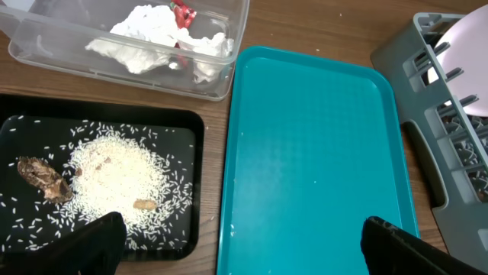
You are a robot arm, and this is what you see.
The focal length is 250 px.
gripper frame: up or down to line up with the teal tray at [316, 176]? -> Down
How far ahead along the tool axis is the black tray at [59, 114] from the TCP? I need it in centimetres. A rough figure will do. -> About 24 centimetres
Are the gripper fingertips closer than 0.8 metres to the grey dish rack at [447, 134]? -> Yes
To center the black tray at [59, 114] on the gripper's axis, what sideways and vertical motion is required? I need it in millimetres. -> Left: 246 millimetres, down: 43 millimetres
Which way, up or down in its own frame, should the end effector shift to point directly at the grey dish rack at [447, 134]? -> Down
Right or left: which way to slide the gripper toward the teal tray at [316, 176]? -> Right
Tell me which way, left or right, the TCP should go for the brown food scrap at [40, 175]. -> Left
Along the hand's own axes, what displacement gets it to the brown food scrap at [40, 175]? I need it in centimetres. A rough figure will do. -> Left: 24 centimetres, down: 9 centimetres, forward: 16 centimetres
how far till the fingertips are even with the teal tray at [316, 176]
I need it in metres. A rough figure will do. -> About 0.25 metres
